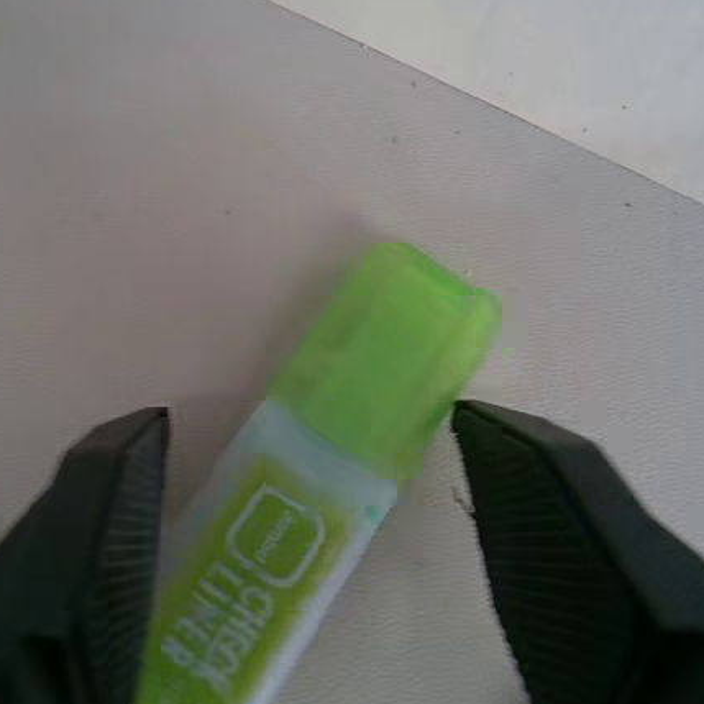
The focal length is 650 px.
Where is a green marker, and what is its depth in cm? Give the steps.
Pixel: (286, 514)
Edge pixels: (214, 470), (357, 560)
Apparent span = sqrt((357 - 214)^2 + (560 - 470)^2) = 169 px
Real span: about 2.4 cm
Distance from the camera = focal length * real span / apparent span = 650 * 2.4 / 169 = 9.2 cm
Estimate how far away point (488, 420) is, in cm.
9.2
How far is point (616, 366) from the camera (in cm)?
11.4
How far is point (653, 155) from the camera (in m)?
0.126
